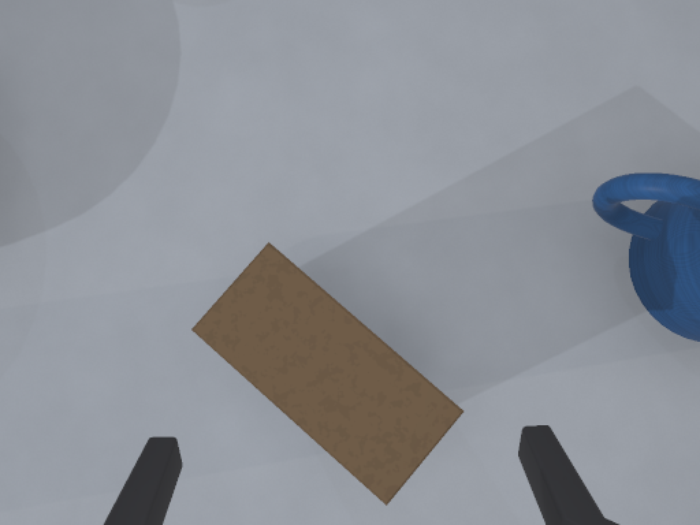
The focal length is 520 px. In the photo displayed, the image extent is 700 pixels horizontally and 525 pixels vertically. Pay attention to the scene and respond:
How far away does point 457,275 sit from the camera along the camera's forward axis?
0.249 meters

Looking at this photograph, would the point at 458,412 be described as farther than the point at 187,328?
No

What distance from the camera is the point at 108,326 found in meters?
0.250

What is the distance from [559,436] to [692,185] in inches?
4.90

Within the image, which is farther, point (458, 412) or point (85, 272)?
point (85, 272)

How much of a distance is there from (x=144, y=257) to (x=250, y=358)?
0.116 metres

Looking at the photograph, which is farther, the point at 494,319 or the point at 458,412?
the point at 494,319

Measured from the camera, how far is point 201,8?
267 mm

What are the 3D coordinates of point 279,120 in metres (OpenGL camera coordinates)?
(-0.035, 0.070, -0.260)

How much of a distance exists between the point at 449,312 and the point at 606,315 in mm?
74

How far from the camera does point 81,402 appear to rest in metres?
0.246

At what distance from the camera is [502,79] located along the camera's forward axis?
0.260 m

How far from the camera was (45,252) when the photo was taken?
0.254 metres

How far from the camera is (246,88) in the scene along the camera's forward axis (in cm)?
26.2

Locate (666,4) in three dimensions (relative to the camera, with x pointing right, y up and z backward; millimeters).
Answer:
(159, 130, -263)

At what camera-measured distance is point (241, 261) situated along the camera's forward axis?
25.2 cm

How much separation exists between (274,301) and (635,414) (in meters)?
0.181
